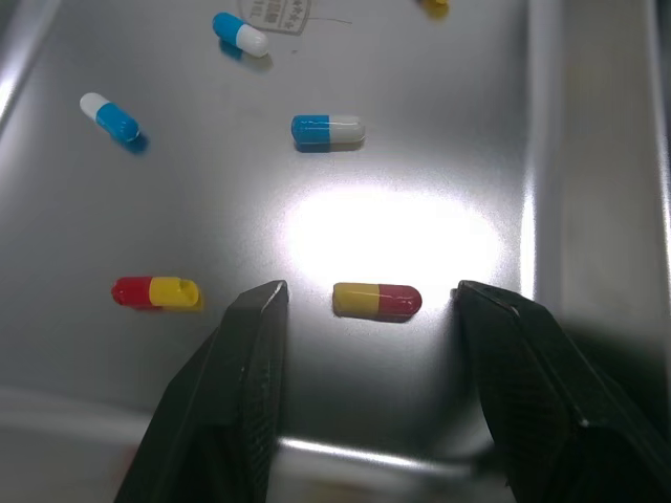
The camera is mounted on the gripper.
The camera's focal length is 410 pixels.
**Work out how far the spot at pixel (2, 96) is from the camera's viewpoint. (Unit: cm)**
12.4 cm

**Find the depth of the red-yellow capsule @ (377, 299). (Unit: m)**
0.099 m

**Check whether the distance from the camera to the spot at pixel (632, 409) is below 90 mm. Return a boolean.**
True

